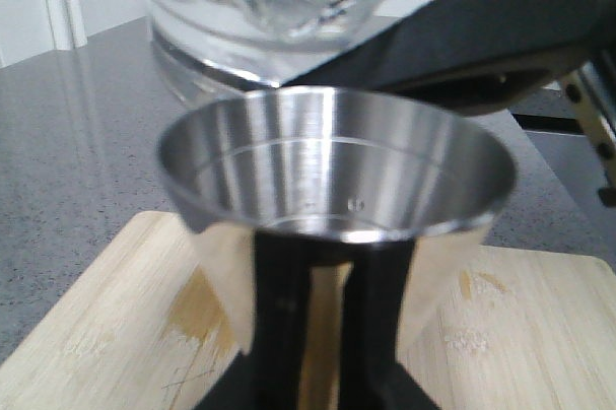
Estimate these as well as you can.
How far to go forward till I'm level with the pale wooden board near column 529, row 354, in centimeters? ~8.5 cm
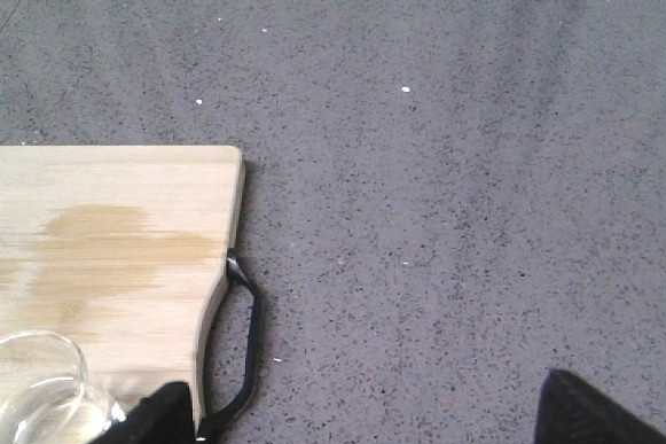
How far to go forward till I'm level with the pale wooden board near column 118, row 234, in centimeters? ~20.3 cm
